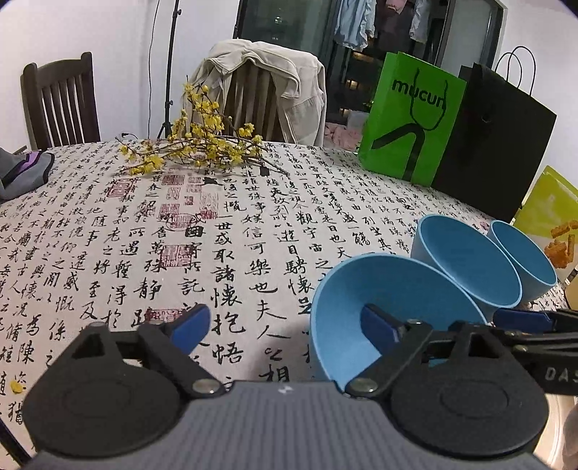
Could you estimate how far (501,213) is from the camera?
21.05 inches

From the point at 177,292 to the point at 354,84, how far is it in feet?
10.78

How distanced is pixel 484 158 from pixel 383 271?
518 millimetres

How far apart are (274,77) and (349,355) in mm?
1153

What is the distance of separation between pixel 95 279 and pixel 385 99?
573 mm

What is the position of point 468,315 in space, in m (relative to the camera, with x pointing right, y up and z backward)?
(0.156, -0.064, -0.187)

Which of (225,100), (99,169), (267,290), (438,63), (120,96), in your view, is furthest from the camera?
(438,63)

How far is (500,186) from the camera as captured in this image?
0.51 meters

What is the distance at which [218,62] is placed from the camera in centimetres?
90.2

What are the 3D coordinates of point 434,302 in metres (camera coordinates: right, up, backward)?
(0.133, -0.055, -0.213)

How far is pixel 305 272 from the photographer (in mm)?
293

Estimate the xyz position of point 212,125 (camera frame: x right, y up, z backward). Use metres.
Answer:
(-0.106, 0.165, -0.353)

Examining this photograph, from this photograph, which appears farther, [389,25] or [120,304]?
[389,25]

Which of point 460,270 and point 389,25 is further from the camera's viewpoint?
point 389,25

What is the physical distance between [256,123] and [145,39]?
1.00 m

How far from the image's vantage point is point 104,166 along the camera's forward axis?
1.327 feet

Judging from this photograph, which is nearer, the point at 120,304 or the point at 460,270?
the point at 120,304

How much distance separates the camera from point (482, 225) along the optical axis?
0.49m

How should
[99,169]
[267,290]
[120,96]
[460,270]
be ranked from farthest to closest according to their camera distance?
1. [120,96]
2. [99,169]
3. [460,270]
4. [267,290]

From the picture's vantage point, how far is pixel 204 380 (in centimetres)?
6.1

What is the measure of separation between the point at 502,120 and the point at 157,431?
0.72 m

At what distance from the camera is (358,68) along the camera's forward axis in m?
2.61

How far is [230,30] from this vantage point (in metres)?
1.34
